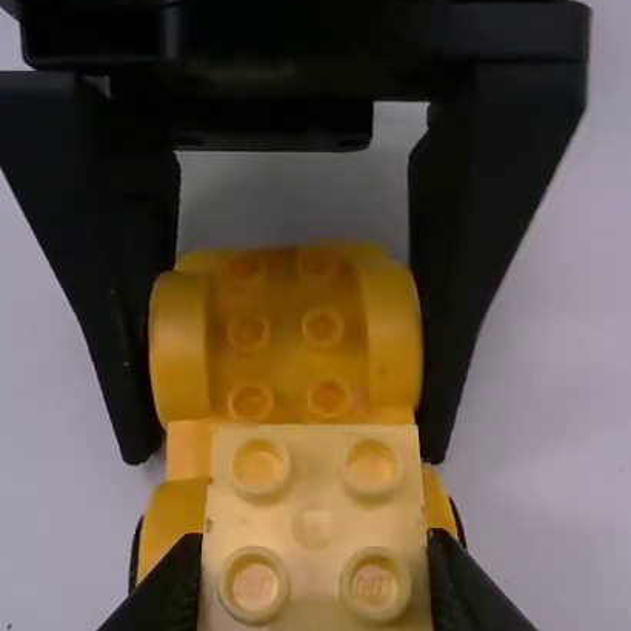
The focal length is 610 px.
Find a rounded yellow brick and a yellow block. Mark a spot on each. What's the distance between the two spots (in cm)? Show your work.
Rounded yellow brick: pixel (254, 579), depth ≈ 8.3 cm
Yellow block: pixel (316, 597), depth ≈ 8.2 cm
Offset in the image plane ≈ 0.9 cm
Depth offset = 8.3 - 8.2 = 0.1 cm
Straight-line distance = sqrt(offset in the image plane^2 + depth offset^2) = sqrt(0.9^2 + 0.1^2) = 0.9 cm
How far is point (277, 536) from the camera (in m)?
0.087
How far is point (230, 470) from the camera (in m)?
0.091
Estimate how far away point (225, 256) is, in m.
0.133
